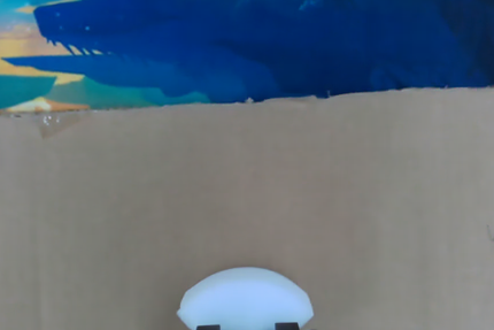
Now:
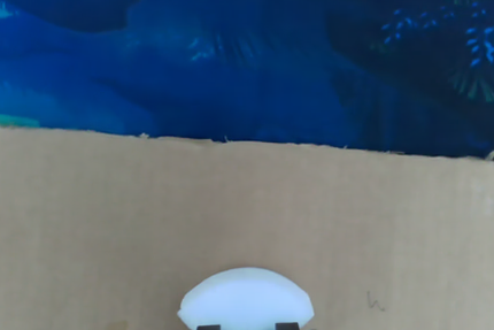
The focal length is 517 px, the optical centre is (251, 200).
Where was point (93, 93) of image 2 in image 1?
[210, 56]
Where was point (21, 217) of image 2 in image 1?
[157, 184]
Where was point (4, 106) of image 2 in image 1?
[126, 79]
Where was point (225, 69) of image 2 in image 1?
[334, 15]
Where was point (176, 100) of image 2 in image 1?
[290, 52]
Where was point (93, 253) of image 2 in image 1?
[231, 209]
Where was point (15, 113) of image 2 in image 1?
[138, 84]
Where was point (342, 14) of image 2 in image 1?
out of view
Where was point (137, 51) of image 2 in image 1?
[246, 9]
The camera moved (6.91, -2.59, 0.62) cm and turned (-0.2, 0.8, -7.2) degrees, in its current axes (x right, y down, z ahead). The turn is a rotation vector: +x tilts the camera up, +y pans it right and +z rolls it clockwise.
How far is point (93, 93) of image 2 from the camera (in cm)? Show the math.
Same point in image 1: (210, 56)
Lens distortion: small
With the camera's turn undone = (210, 56) rotated by (0.2, -0.8, 7.2) degrees = (221, 49)
Shift in x = 221 - 93 = 128 px
Pixels from centre = 221 - 251 = -30 px
Depth = (focal length × move right - pixels from centre × move ahead) / shift = (517 × 6.91 - (-30) × 0.62) / 128 = (3572.47 - (-18.6)) / 128 = 3591.07 / 128 = 28.1 cm
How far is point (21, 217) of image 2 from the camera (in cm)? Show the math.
Same point in image 1: (157, 184)
Lens distortion: small
With the camera's turn undone = (157, 184) rotated by (0.2, -0.8, 7.2) degrees = (152, 170)
Shift in x = 152 - 21 = 131 px
Pixels from centre = 152 - 251 = -99 px
Depth = (focal length × move right - pixels from centre × move ahead) / shift = (517 × 6.91 - (-99) × 0.62) / 131 = (3572.47 - (-61.38)) / 131 = 3633.85 / 131 = 27.7 cm
